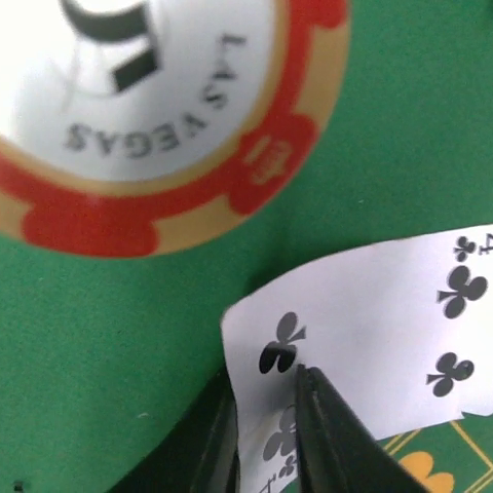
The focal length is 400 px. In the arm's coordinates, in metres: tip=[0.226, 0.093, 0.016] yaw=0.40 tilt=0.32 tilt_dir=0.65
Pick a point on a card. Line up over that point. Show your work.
Card: pixel (400, 318)
Going straight down, the gripper lands at: (264, 381)
Error right in the picture ~ 0.036 m
Error up in the picture ~ 0.012 m
Picture right, in the arm's axes = (cos(yaw), sin(yaw)) = (cos(0.40), sin(0.40)) = (0.921, 0.389)
Picture up, in the arm's axes = (-sin(yaw), cos(yaw)) = (-0.389, 0.921)
Move = error right * picture right + error up * picture up = 0.036 * (0.921, 0.389) + 0.012 * (-0.389, 0.921) = (0.028, 0.025) m
New position = tip + move = (0.226, 0.093) + (0.028, 0.025) = (0.254, 0.118) m
Distance to move = sqrt(0.028**2 + 0.025**2) = 0.038 m
Lined up before moving (within 0.02 m)? 0.038 >= 0.02, so no
